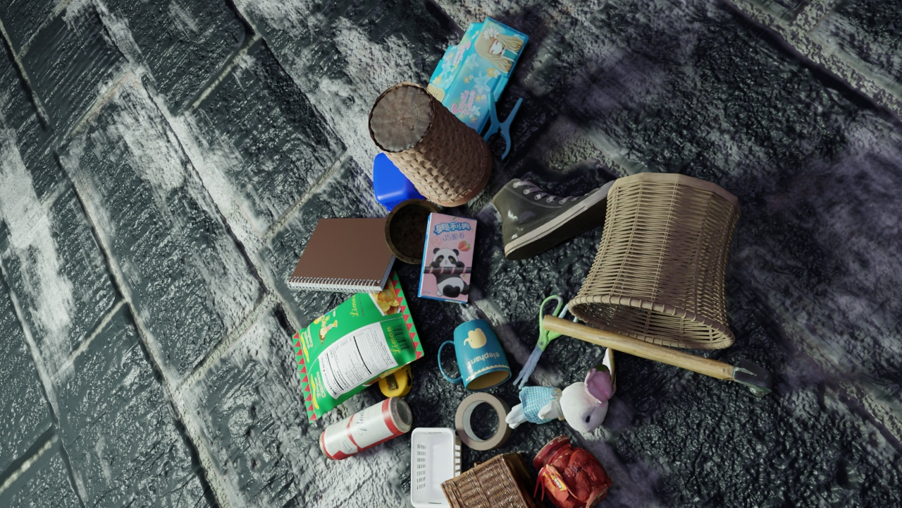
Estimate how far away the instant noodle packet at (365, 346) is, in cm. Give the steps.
Edge pixels: (395, 272), (310, 420)
True size parallel to the image plane ≈ 31.5 cm
Size in pixels = sqrt((395 - 310)^2 + (420 - 272)^2) = 171 px
Focal length ≈ 650 px
Distance = focal length * true size / size in pixels = 650 * 31.5 / 171 = 119.7 cm
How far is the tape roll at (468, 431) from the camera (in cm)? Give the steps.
Edge pixels: (483, 392), (483, 450)
True size parallel to the image plane ≈ 9.8 cm
Size in pixels = 450 - 392 = 58 px
Distance = focal length * true size / size in pixels = 650 * 9.8 / 58 = 109.8 cm
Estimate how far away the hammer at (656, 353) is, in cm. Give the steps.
Edge pixels: (543, 315), (771, 380)
True size parallel to the image plane ≈ 34.6 cm
Size in pixels = sqrt((771 - 543)^2 + (380 - 315)^2) = 237 px
Distance = focal length * true size / size in pixels = 650 * 34.6 / 237 = 94.9 cm
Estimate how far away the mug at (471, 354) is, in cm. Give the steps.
Edge pixels: (437, 363), (509, 364)
True size parallel to the image plane ≈ 12.0 cm
Size in pixels = sqrt((509 - 437)^2 + (364 - 363)^2) = 72 px
Distance = focal length * true size / size in pixels = 650 * 12.0 / 72 = 108.3 cm
